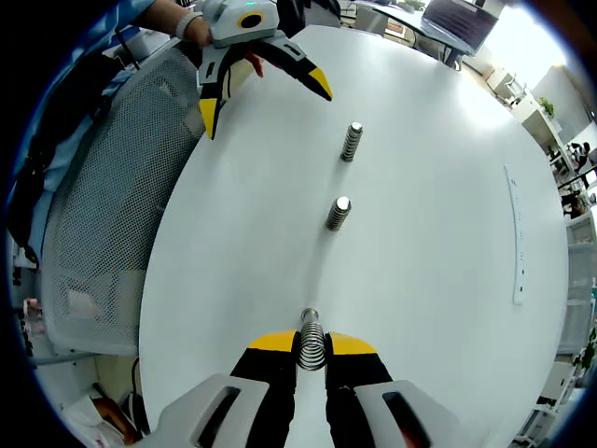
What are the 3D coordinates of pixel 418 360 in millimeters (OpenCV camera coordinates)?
(134, 149, 178)

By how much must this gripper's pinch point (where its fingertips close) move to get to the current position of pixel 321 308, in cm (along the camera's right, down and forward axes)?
(1.0, 1.0, 6.7)

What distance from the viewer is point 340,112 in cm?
25.0

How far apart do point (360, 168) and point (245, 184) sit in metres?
0.140

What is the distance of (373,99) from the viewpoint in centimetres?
26.2

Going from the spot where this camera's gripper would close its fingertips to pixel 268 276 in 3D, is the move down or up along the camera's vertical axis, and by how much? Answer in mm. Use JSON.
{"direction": "up", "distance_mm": 22}

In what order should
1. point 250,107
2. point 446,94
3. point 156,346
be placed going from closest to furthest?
point 156,346
point 250,107
point 446,94

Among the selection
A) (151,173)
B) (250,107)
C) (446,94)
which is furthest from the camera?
(446,94)

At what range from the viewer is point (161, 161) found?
0.221 meters

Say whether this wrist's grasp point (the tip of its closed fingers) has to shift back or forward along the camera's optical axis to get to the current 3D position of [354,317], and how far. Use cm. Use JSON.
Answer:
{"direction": "forward", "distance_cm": 6.5}

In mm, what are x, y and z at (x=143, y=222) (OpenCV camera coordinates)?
(-237, -22, 211)

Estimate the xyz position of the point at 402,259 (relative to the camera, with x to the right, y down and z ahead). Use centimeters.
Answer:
(10.7, 2.4, 20.5)

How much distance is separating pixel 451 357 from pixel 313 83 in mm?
401

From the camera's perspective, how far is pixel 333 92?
26.1 centimetres

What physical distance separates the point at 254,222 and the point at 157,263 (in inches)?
5.58

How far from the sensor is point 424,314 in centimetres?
19.1

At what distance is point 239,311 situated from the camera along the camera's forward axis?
0.621ft

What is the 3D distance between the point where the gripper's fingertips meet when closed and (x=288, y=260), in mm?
89

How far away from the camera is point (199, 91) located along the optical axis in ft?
0.489

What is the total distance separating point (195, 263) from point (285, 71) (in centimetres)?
26.5

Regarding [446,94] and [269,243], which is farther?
[446,94]

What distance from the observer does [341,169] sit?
0.227 meters

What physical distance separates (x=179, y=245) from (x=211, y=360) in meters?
0.140

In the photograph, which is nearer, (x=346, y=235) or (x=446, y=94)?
(x=346, y=235)

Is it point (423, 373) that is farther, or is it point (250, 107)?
point (250, 107)

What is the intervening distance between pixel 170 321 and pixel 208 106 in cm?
25.0

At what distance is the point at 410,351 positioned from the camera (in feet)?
0.595
